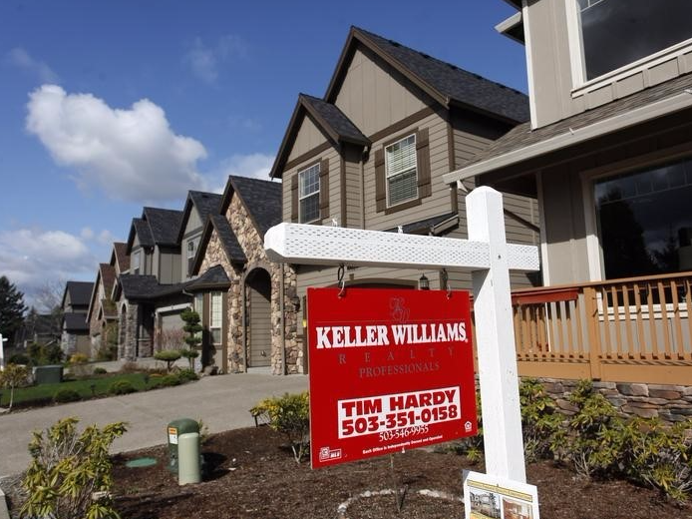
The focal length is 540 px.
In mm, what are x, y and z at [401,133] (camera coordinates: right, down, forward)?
(1296, -2959, 12592)

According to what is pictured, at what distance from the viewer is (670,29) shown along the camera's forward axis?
6924 mm

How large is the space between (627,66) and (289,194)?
10.3 m

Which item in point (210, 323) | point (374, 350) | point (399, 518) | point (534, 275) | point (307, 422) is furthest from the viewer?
point (210, 323)

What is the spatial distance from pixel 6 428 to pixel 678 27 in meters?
12.9

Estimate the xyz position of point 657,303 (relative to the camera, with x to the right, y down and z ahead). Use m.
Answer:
(4.04, 0.57, 6.98)

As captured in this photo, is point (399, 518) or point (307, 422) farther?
point (307, 422)

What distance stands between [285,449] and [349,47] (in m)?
10.8

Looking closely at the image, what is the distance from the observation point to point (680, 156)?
687 centimetres

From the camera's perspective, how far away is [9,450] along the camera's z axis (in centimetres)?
838

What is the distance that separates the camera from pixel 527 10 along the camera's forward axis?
858 centimetres

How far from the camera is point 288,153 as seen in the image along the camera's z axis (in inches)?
627

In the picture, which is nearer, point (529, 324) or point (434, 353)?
point (434, 353)

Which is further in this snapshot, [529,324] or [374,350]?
[529,324]

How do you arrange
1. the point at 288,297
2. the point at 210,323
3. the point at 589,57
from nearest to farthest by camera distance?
the point at 589,57, the point at 288,297, the point at 210,323

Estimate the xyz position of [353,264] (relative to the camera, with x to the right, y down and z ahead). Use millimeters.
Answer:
(37, 28, 2715)

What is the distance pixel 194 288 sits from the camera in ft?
61.1

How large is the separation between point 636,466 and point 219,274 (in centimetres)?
1572

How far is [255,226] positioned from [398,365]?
608 inches

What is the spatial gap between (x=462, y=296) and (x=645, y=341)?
454cm

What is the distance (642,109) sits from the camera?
608cm

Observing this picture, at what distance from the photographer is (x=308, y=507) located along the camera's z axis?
4.41 m

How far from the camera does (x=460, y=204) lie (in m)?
11.1
